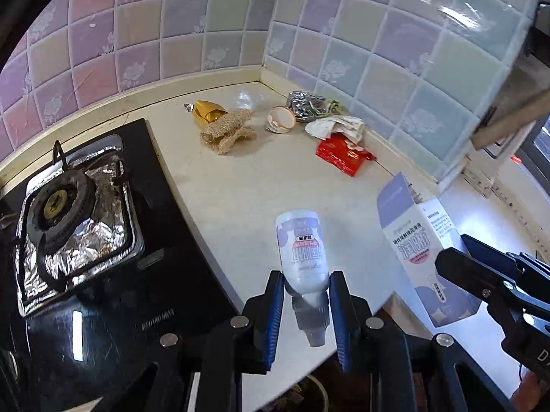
- the bottle measured width: 0.022 m.
- the red wrapper grasp width: 0.076 m.
- farther from viewpoint the bottle vs the black gas stove: The black gas stove.
